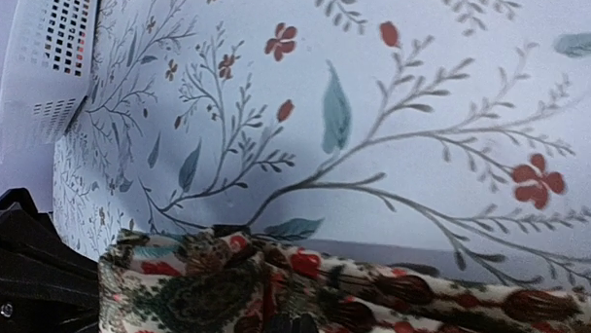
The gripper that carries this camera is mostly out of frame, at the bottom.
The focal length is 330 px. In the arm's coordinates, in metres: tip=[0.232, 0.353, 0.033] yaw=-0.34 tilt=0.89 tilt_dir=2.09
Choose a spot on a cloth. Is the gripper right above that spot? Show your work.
Cloth: at (187, 302)
Going straight down, the gripper lands at: (332, 308)
Error right in the image ≈ -0.016 m
Error up in the image ≈ 0.011 m
Image right, in the arm's axes = (cos(yaw), sin(yaw)) = (cos(-0.34), sin(-0.34)) = (0.943, -0.333)
Image up, in the arm's axes = (-sin(yaw), cos(yaw)) = (0.333, 0.943)
Move = error right × image right + error up × image up = -0.016 × (0.943, -0.333) + 0.011 × (0.333, 0.943) = (-0.011, 0.016) m
Goal = tip + move = (0.232, 0.353) + (-0.011, 0.016) = (0.221, 0.369) m
Length of the move = √((-0.011)² + 0.016²) = 0.019 m
Lined up (within 0.02 m)? 0.019 < 0.02, so yes
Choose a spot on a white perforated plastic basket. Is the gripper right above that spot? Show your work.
White perforated plastic basket: at (45, 85)
Going straight down, the gripper lands at: (332, 308)
Error right in the image ≈ -0.293 m
Error up in the image ≈ 0.148 m
Image right, in the arm's axes = (cos(yaw), sin(yaw)) = (cos(-0.34), sin(-0.34)) = (0.943, -0.333)
Image up, in the arm's axes = (-sin(yaw), cos(yaw)) = (0.333, 0.943)
Move = error right × image right + error up × image up = -0.293 × (0.943, -0.333) + 0.148 × (0.333, 0.943) = (-0.227, 0.237) m
Goal = tip + move = (0.232, 0.353) + (-0.227, 0.237) = (0.005, 0.590) m
Length of the move = √((-0.227)² + 0.237²) = 0.328 m
Lined up (within 0.02 m)? 0.328 ≥ 0.02, so no
